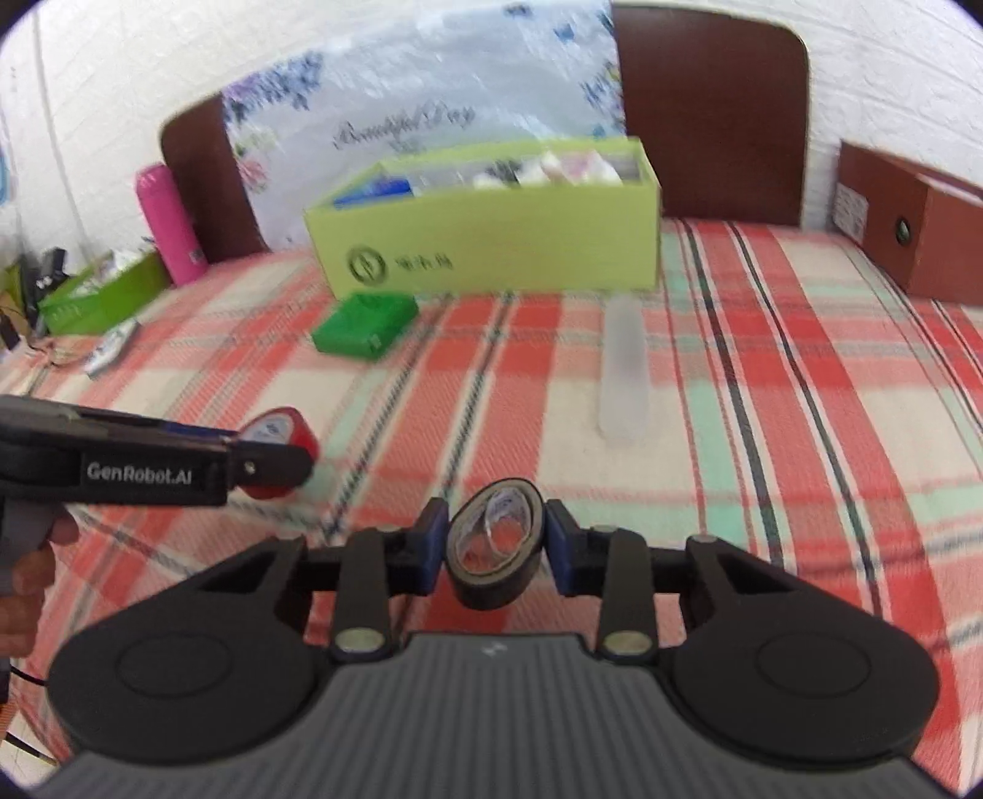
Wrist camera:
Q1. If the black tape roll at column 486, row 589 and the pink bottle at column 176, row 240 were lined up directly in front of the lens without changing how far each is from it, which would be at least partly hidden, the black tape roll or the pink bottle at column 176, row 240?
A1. The pink bottle.

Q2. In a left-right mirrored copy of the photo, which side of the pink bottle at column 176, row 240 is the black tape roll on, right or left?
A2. Left.

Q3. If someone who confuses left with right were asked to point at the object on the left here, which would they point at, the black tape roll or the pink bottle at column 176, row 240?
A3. The black tape roll.

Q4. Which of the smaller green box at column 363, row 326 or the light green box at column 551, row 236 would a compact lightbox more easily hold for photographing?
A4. The smaller green box.

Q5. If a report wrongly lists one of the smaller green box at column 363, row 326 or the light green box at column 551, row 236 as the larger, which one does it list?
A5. The smaller green box.

